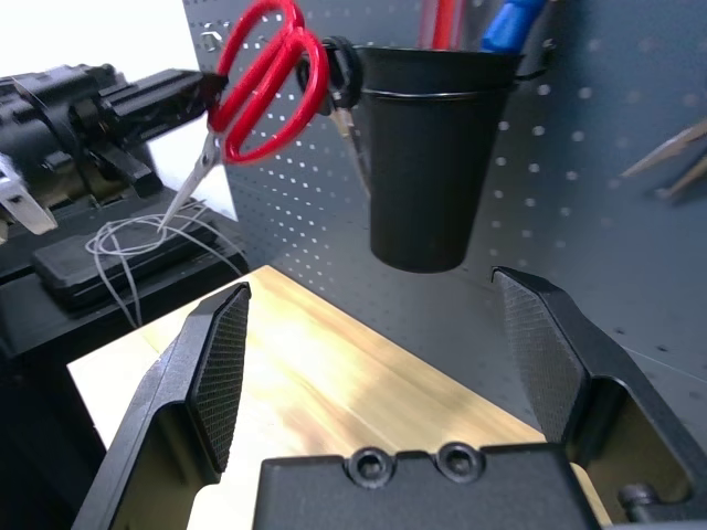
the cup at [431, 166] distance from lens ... 8.0 inches
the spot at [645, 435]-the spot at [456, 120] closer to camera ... the spot at [645, 435]
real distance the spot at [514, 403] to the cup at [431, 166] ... 9.8 inches
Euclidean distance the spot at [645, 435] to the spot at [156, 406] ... 3.3 inches
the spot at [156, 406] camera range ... 3.1 inches
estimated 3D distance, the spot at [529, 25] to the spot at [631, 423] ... 8.2 inches
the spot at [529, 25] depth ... 8.6 inches
